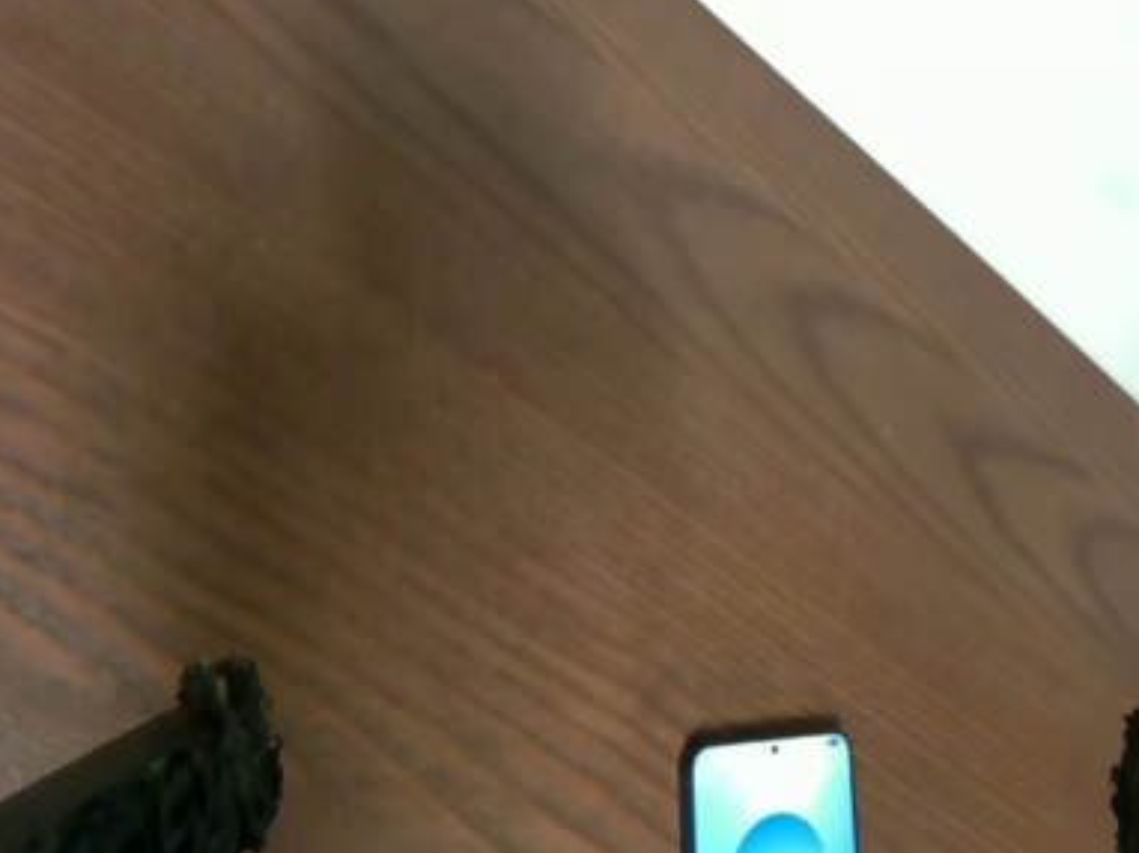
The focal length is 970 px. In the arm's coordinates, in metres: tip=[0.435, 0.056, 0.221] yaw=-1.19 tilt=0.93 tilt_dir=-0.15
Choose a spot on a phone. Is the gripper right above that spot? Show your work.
Phone: at (770, 848)
Spot straight below the gripper: (246, 725)
Error right in the picture: about 0.182 m
Error up in the picture: about -0.041 m
Picture right, in the arm's axes = (cos(yaw), sin(yaw)) = (cos(-1.19), sin(-1.19)) = (0.372, -0.928)
Picture up, in the arm's axes = (-sin(yaw), cos(yaw)) = (0.928, 0.372)
Move = error right * picture right + error up * picture up = 0.182 * (0.372, -0.928) + (-0.041) * (0.928, 0.372) = (0.030, -0.184) m
Goal = tip + move = (0.435, 0.056) + (0.030, -0.184) = (0.465, -0.128) m
Distance to move = sqrt(0.030^2 + (-0.184)^2) = 0.186 m
Lined up (within 0.02 m)? 0.186 >= 0.02, so no
